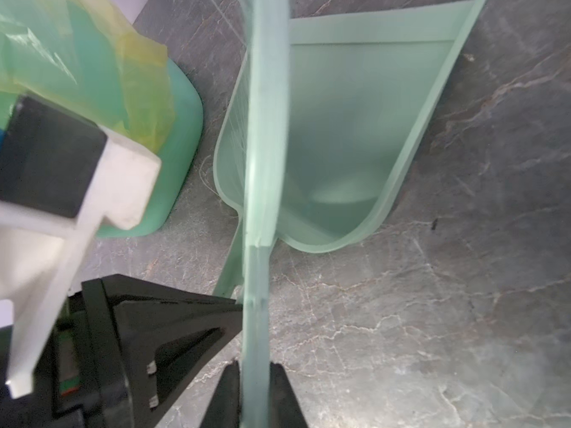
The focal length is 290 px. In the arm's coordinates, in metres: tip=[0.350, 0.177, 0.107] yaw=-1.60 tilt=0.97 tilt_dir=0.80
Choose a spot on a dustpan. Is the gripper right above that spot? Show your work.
Dustpan: pixel (370, 63)
Where the gripper would land: (373, 328)
Error right in the picture: about 0.009 m
Error up in the picture: about 0.141 m
Picture right, in the arm's axes = (cos(yaw), sin(yaw)) = (cos(-1.60), sin(-1.60)) = (-0.029, -1.000)
Picture up, in the arm's axes = (-sin(yaw), cos(yaw)) = (1.000, -0.029)
Move = error right * picture right + error up * picture up = 0.009 * (-0.029, -1.000) + 0.141 * (1.000, -0.029) = (0.141, -0.013) m
New position = tip + move = (0.350, 0.177) + (0.141, -0.013) = (0.491, 0.164) m
Length of the move = sqrt(0.141^2 + (-0.013)^2) = 0.142 m
Lined up (within 0.02 m)? 0.142 >= 0.02, so no
